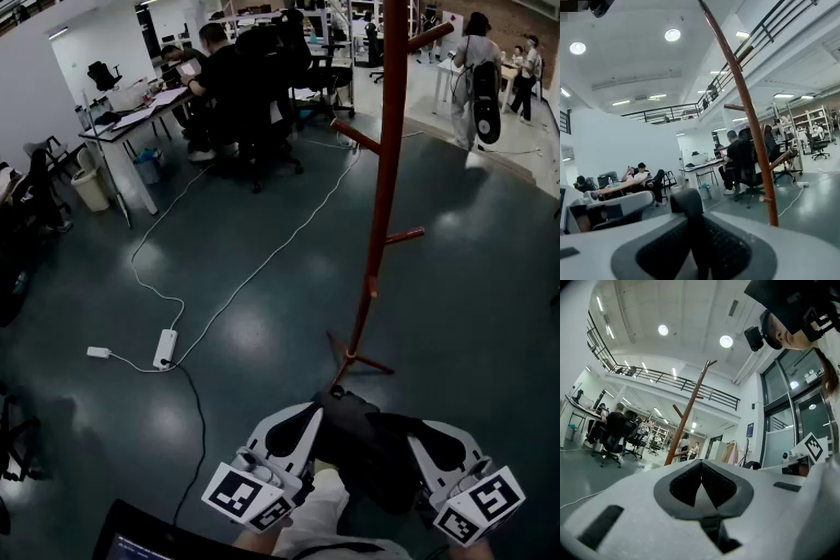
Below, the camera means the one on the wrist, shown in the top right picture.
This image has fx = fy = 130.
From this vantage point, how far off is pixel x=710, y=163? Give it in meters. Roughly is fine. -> 2.42 m.
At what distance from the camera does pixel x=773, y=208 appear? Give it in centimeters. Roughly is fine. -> 38 cm.
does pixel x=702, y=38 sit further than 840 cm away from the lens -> Nope.
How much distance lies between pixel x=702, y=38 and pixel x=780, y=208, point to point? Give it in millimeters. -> 5713 mm.
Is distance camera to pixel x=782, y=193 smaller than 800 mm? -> Nope.
